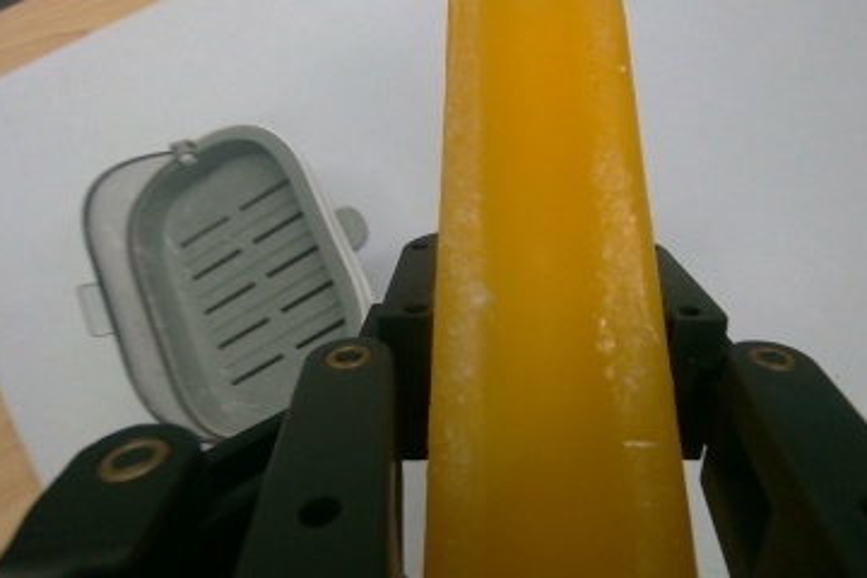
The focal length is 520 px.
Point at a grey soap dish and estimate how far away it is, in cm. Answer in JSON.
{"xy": [232, 287], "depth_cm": 21.5}
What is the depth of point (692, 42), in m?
0.290
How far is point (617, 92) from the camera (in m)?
0.086
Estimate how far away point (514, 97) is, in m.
0.084
